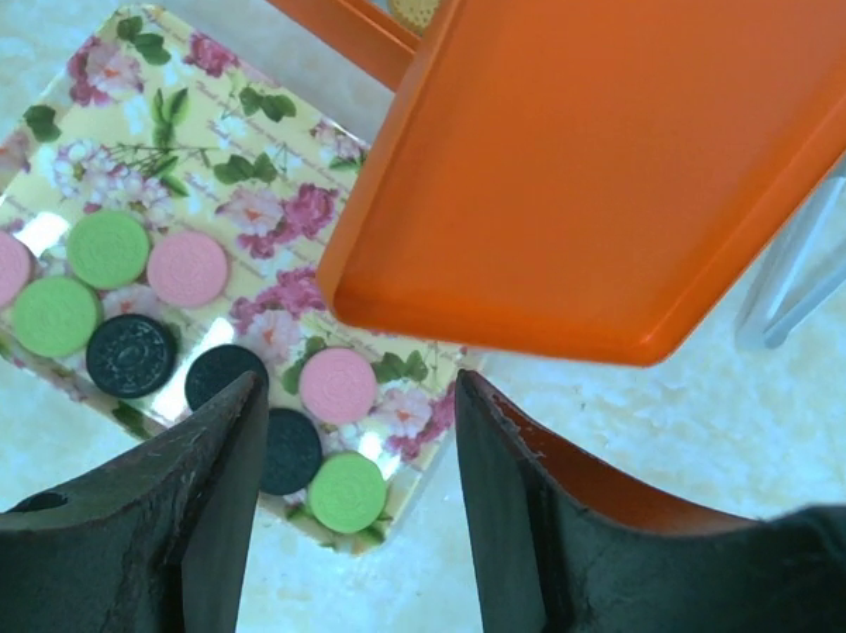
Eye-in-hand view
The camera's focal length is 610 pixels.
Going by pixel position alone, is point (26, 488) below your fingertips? Yes.
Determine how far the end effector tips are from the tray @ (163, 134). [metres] Estimated at 0.272 metres.
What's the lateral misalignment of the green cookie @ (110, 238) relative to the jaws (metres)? My estimate is 0.144 metres to the left.
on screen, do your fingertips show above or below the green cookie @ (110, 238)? In the image, the fingertips are below the green cookie @ (110, 238).
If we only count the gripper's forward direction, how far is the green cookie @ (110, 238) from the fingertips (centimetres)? I'd say 16.4 centimetres.
